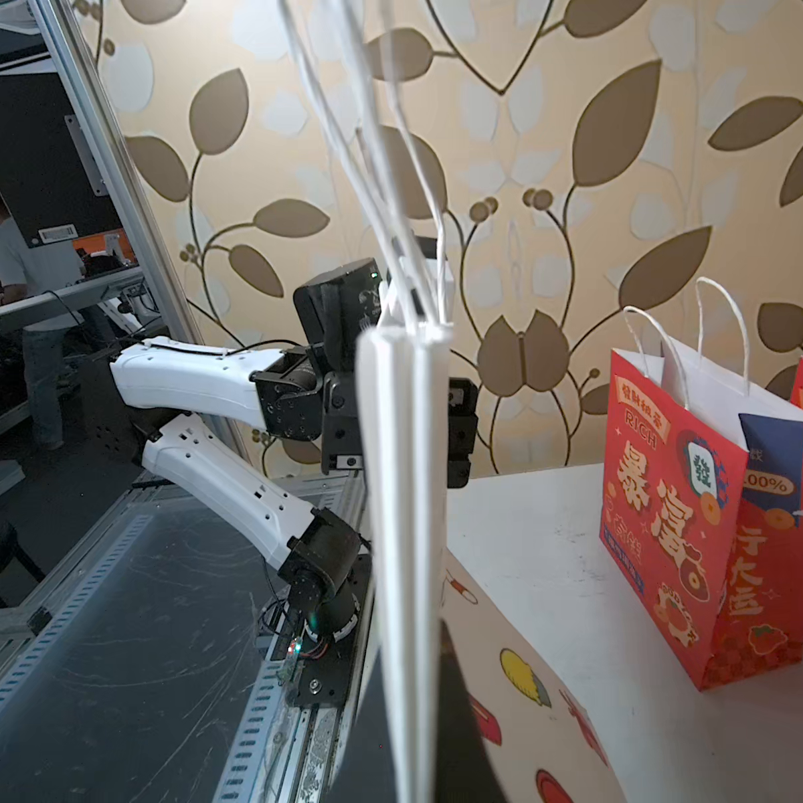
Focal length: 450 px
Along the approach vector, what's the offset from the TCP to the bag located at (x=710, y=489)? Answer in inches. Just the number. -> 9.7
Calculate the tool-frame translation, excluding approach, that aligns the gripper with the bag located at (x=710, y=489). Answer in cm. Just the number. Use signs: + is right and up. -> [24.6, -15.0]
